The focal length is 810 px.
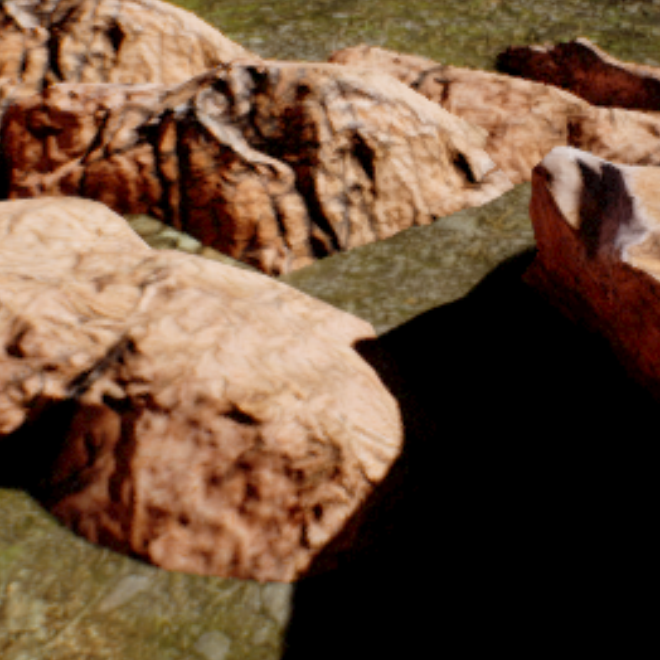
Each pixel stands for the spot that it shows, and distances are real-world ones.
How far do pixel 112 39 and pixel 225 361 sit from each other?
2559cm

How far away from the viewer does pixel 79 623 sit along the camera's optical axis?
1885 centimetres

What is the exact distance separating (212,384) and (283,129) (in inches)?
541

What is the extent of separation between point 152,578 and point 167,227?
14.5 meters

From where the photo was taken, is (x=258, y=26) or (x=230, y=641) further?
(x=258, y=26)

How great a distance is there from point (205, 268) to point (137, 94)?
12.1 metres

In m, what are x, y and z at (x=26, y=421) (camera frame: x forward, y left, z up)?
(21.73, 6.93, -1.90)

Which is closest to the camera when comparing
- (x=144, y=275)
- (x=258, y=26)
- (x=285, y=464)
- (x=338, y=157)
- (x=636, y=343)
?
(x=636, y=343)

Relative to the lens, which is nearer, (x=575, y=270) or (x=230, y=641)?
(x=230, y=641)

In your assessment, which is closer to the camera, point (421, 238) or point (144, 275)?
point (144, 275)

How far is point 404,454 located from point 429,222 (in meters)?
14.5

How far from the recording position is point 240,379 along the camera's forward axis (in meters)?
20.9

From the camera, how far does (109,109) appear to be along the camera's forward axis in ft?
109

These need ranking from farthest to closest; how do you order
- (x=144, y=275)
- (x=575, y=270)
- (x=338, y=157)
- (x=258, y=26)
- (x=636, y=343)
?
(x=258, y=26) > (x=338, y=157) > (x=144, y=275) > (x=575, y=270) > (x=636, y=343)

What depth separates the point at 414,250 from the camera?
30.1m

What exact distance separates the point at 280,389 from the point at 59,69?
25759 millimetres

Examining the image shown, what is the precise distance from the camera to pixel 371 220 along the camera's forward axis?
102 feet

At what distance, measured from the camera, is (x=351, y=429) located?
19.7 m

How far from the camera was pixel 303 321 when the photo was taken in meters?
24.4

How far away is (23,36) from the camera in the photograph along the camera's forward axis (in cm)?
4031

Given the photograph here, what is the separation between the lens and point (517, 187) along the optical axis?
110 feet

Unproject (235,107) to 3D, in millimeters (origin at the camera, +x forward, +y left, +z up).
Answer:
(31974, 3616, 8868)

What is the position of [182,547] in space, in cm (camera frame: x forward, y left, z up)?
(1967, 295, -450)
